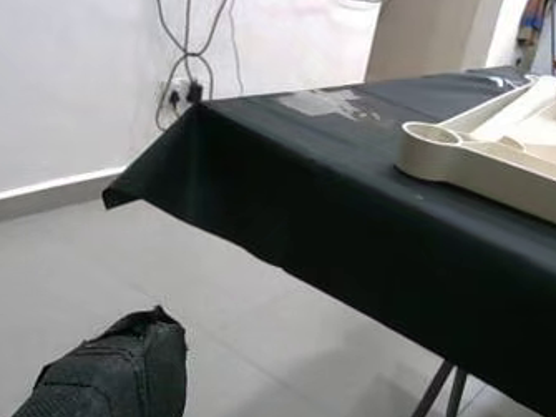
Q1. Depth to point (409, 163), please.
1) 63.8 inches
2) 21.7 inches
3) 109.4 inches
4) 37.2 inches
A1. 2

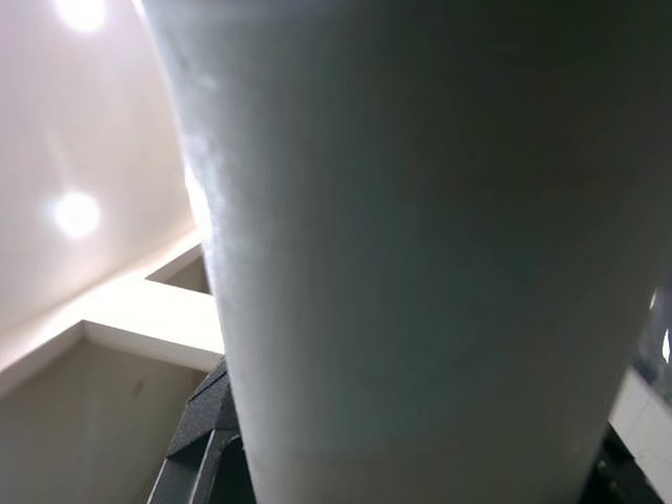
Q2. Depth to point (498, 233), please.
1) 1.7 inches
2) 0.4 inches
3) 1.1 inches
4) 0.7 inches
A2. 1

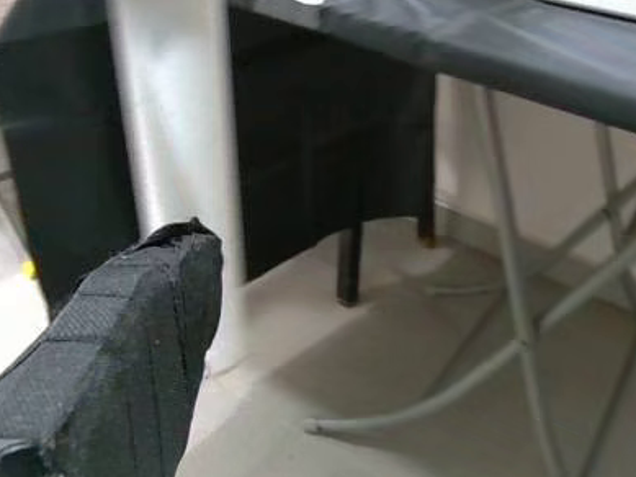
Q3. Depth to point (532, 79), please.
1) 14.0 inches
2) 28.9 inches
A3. 1

